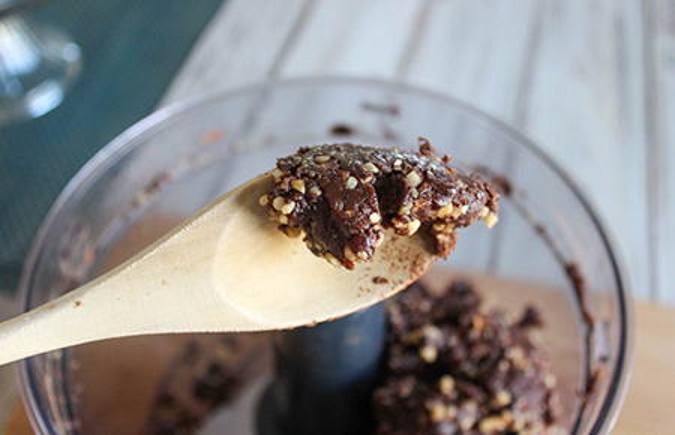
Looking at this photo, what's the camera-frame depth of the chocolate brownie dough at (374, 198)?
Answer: approximately 9.2 in
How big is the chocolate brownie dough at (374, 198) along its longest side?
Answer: approximately 2.4 in
